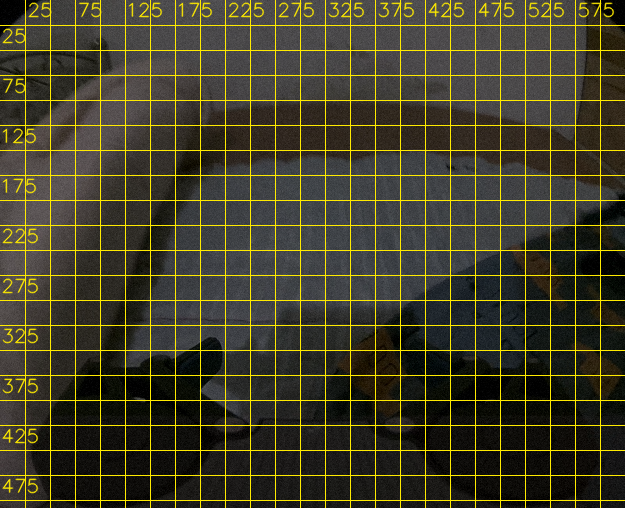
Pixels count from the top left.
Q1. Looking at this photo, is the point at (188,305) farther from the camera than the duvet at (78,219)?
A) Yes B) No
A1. A) Yes

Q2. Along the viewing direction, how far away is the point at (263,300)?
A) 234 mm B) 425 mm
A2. A) 234 mm

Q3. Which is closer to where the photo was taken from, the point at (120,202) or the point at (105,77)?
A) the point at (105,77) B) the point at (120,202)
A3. B) the point at (120,202)

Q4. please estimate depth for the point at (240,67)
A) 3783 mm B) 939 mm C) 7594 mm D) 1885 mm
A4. B) 939 mm

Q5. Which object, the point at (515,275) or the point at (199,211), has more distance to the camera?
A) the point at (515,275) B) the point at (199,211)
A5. B) the point at (199,211)

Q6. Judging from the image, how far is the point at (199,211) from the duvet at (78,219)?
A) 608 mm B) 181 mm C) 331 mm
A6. B) 181 mm

